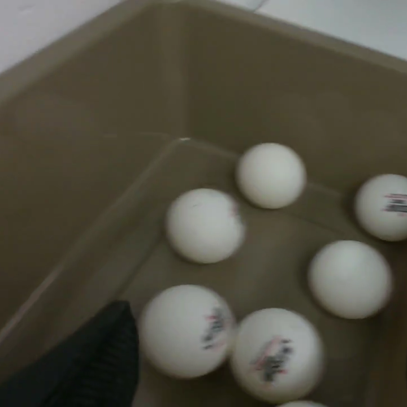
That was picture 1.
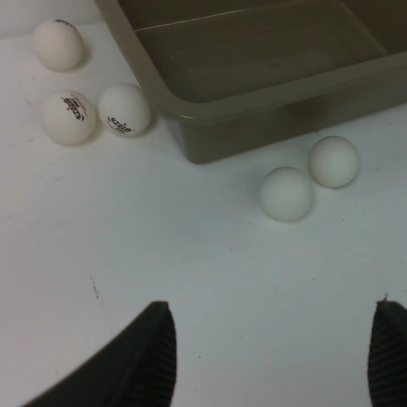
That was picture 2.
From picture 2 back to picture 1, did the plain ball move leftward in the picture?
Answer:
yes
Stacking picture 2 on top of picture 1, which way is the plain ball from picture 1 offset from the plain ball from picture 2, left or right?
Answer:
left
